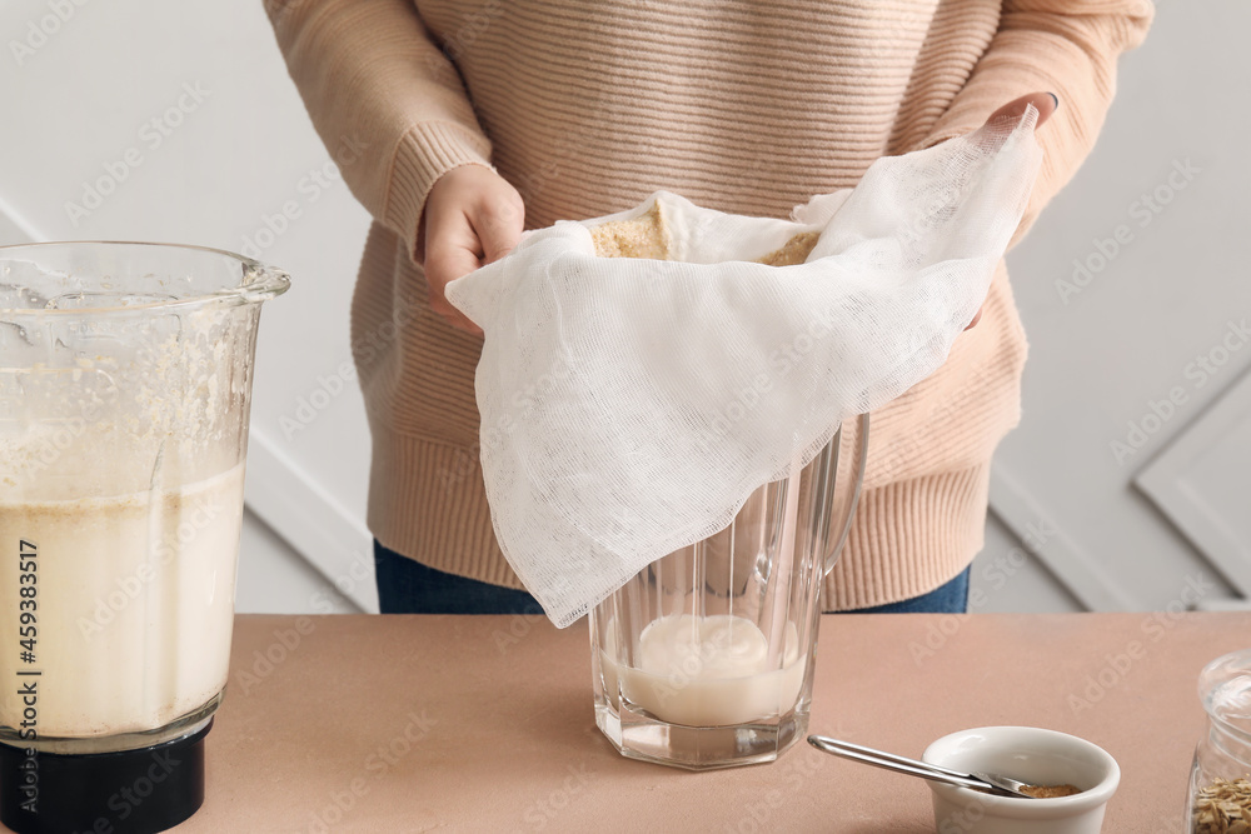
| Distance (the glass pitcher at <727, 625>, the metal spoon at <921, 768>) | 128 millimeters. |
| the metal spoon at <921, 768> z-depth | 852 millimeters. |
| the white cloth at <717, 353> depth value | 811 millimeters. |
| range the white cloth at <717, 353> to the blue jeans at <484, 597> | 487 millimeters. |
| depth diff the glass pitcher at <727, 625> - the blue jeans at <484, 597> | -330 millimeters. |
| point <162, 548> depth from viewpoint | 846 millimeters. |
